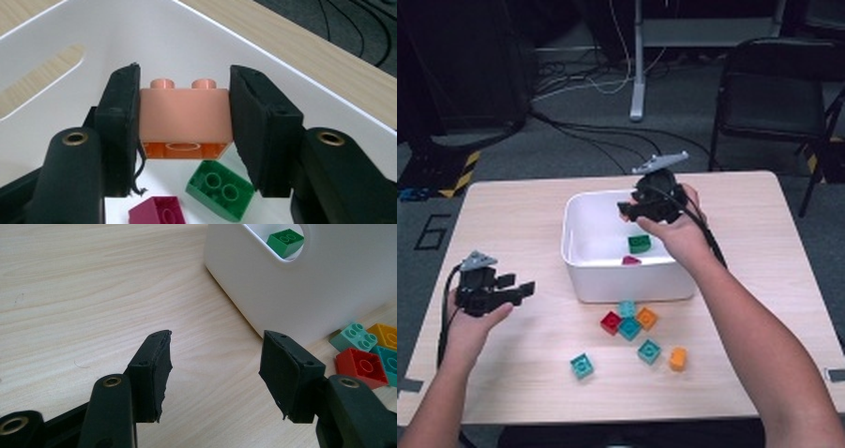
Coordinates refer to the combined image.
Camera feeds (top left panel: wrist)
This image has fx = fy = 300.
### Does the green brick seen at [220, 190] fit in 3 centimetres of space side to side? Write 1 for yes and 0 for no.
0

### which one closer to camera, the orange brick seen at [185, 111] or the magenta brick seen at [161, 216]?
the orange brick

